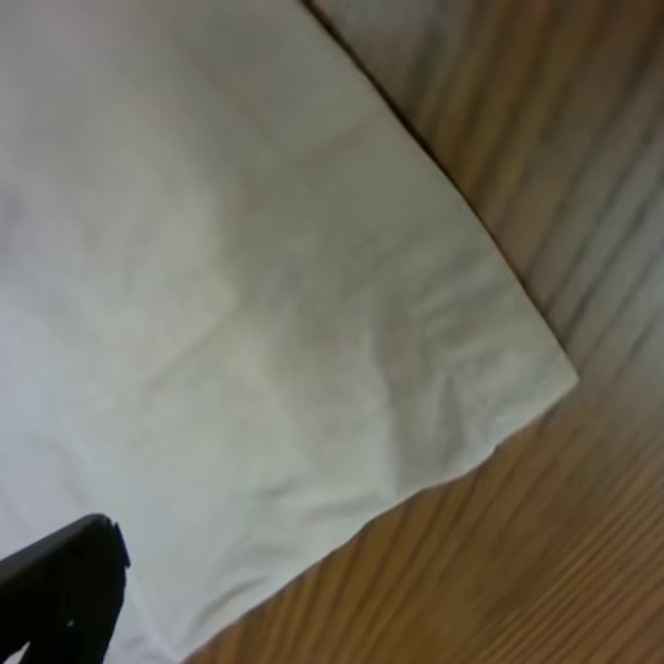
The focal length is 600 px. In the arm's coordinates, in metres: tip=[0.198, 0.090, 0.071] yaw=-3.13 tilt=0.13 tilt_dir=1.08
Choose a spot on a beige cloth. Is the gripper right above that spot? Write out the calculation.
Beige cloth: at (179, 323)
Spot straight below the gripper: (421, 308)
Error right in the picture ≈ -0.070 m
Error up in the picture ≈ -0.008 m
Picture right, in the arm's axes = (cos(yaw), sin(yaw)) = (cos(-3.13), sin(-3.13)) = (-1.000, -0.012)
Picture up, in the arm's axes = (-sin(yaw), cos(yaw)) = (0.012, -1.000)
Move = error right × picture right + error up × picture up = -0.070 × (-1.000, -0.012) + (-0.008) × (0.012, -1.000) = (0.070, 0.009) m
New position = tip + move = (0.198, 0.090) + (0.070, 0.009) = (0.268, 0.099) m
Length of the move = √(0.070² + 0.009²) = 0.071 m
Lined up (within 0.02 m)? 0.071 ≥ 0.02, so no
